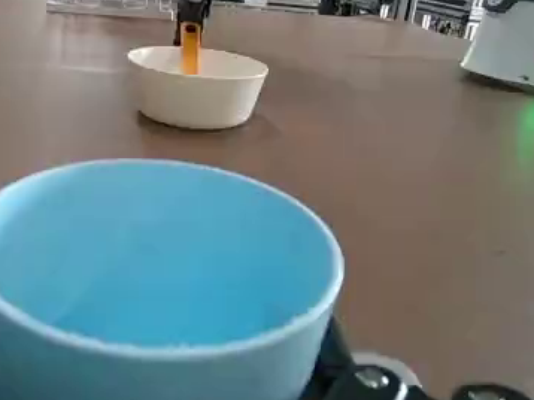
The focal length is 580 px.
What is the current distance between the fingertips and the blue cup?
Answer: 4 millimeters
